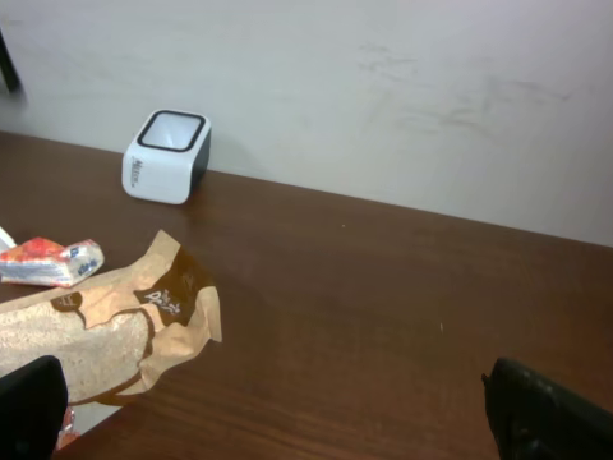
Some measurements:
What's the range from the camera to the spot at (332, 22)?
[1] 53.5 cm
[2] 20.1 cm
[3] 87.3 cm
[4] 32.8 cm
[1] 53.5 cm
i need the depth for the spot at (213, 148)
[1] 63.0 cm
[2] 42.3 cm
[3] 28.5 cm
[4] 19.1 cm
[1] 63.0 cm
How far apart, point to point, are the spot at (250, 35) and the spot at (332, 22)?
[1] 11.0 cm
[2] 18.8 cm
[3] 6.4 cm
[1] 11.0 cm
